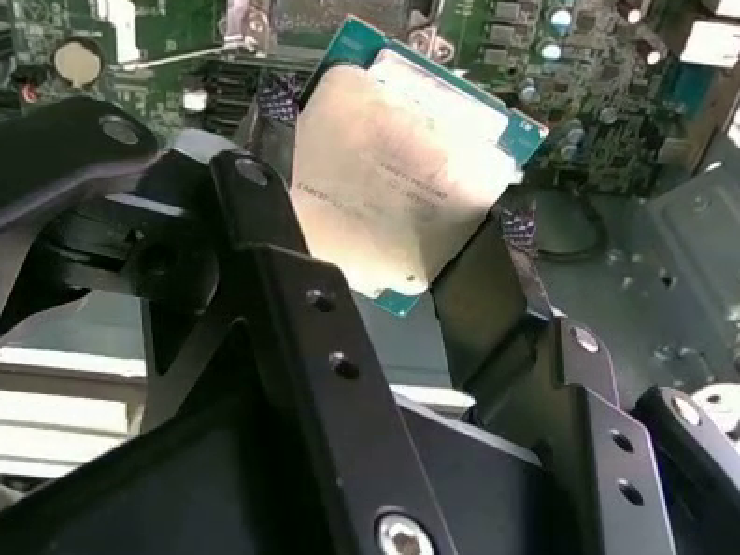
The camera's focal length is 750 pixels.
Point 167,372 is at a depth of 101 millimeters.
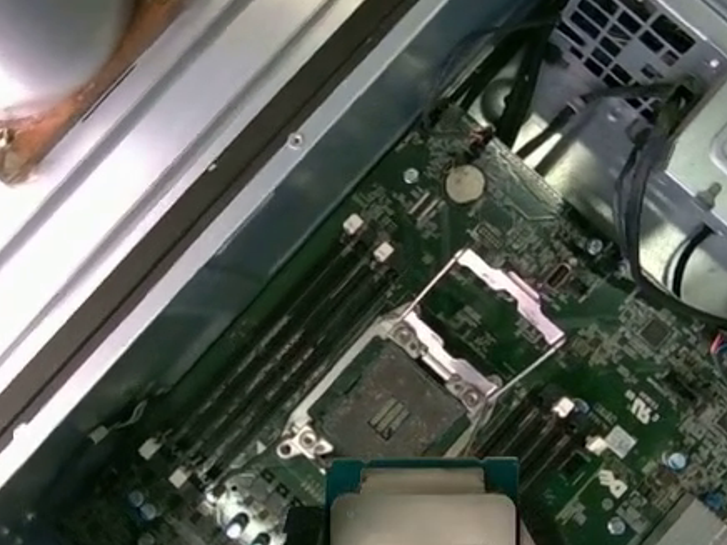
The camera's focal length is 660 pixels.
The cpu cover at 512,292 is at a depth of 288 millimeters.
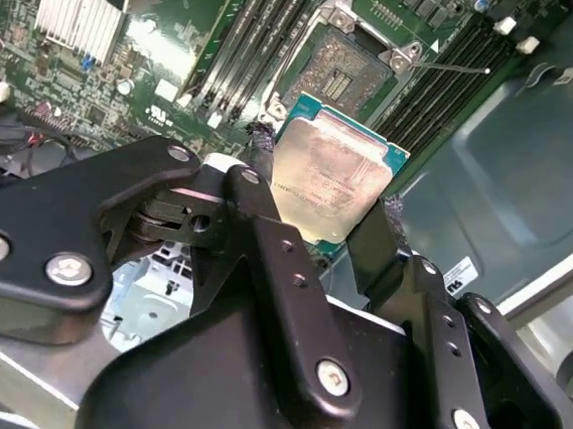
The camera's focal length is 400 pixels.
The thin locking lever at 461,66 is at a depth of 258 millimeters.
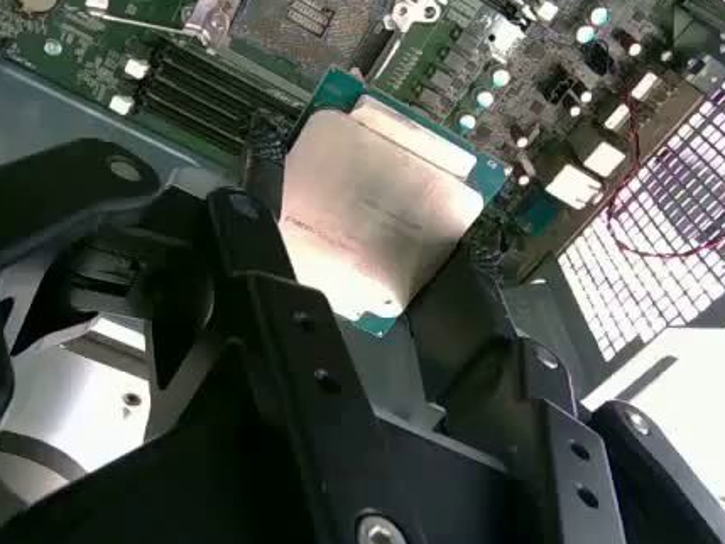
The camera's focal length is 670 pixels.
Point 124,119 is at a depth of 329 millimeters.
